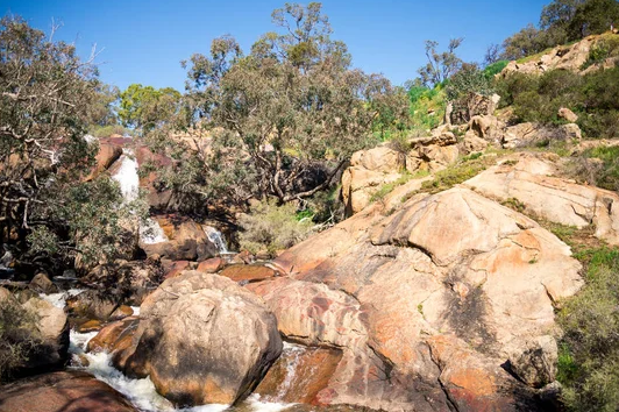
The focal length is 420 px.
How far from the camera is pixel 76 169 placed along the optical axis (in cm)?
1856

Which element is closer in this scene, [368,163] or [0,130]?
[0,130]

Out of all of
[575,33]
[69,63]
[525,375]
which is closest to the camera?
[525,375]

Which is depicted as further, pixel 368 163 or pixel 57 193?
pixel 368 163

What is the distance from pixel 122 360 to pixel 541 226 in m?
12.8

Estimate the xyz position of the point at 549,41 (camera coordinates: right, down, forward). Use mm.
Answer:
(22930, -15705, 40495)

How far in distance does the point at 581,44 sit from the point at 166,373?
106 feet

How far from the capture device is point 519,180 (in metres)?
14.3

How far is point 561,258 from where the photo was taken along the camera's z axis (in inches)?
444

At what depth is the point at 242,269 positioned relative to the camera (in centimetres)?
1816

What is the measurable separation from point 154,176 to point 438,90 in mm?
27271

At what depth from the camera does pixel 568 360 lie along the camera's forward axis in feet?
27.8

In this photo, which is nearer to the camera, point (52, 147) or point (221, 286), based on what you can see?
point (221, 286)

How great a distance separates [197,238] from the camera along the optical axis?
24150mm

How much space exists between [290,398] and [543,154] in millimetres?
12831

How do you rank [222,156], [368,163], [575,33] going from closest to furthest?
[368,163], [222,156], [575,33]

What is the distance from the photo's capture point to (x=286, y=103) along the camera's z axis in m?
25.4

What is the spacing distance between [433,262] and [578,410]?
19.2 ft

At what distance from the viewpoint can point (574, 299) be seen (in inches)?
396

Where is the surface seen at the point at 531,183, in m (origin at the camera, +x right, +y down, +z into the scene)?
(7.39, -0.75, 14.02)

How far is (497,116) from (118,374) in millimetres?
23284

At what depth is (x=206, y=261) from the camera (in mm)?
20041

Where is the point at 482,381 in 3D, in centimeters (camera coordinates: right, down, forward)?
(384, 390, 923)
